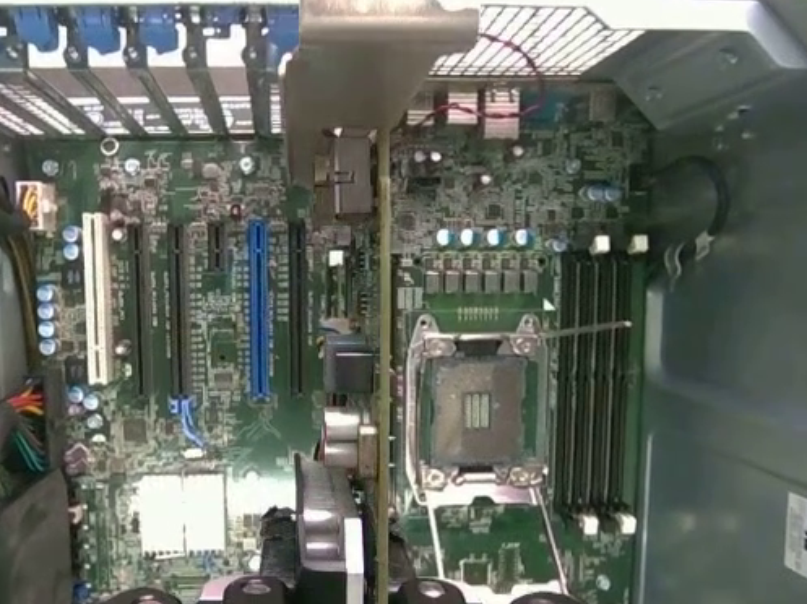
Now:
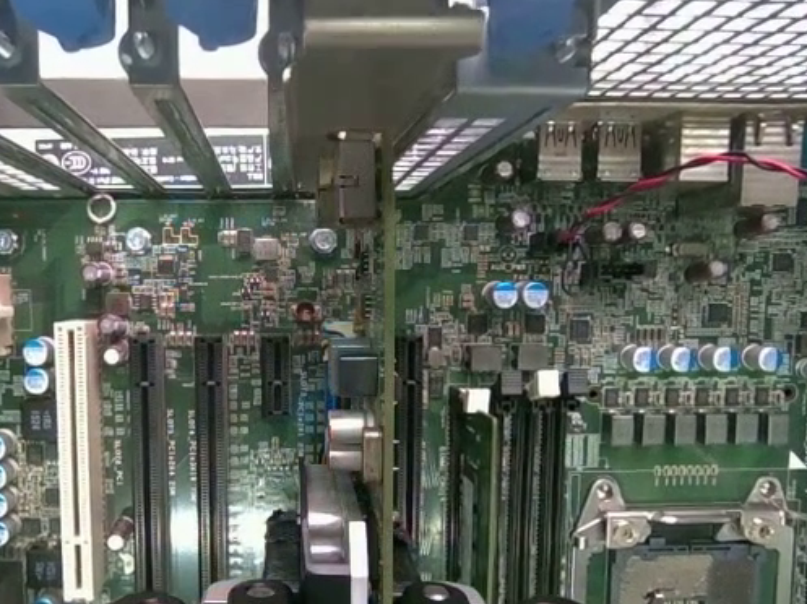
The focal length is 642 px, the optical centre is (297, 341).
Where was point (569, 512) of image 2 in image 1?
[404, 337]
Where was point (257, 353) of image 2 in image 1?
[206, 236]
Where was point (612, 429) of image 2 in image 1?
[427, 282]
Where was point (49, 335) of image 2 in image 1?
[78, 223]
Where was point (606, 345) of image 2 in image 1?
[424, 230]
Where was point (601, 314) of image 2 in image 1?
[421, 211]
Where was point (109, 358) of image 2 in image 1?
[115, 235]
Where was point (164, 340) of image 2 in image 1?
[149, 228]
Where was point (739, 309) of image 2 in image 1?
[508, 208]
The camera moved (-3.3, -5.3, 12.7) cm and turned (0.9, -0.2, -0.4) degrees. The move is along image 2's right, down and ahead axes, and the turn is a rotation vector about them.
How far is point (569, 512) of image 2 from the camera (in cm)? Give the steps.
Same point in image 1: (404, 337)
Lens distortion: small
With the camera's turn undone = (404, 337) rotated by (-0.9, 0.2, 0.4) degrees = (406, 348)
Disparity in y = 348 - 512 = -164 px
Pixels from centre = 348 - 341 = 7 px
Depth = (focal length * move down - pixels from centre * move ahead) / disparity = (642 * (-5.3) - 7 * 12.7) / (-164) = (-3402.6 - 88.9) / (-164) = -3491.5 / (-164) = 21.3 cm
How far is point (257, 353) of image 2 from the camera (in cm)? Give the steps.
Same point in image 1: (206, 236)
Lens distortion: small
With the camera's turn undone = (206, 236) rotated by (-0.9, 0.2, 0.4) degrees = (209, 246)
Disparity in y = 246 - 353 = -107 px
Pixels from centre = 246 - 341 = -95 px
Depth = (focal length * move down - pixels from centre * move ahead) / disparity = (642 * (-5.3) - (-95) * 12.7) / (-107) = (-3402.6 - (-1206.5)) / (-107) = -2196.1 / (-107) = 20.5 cm
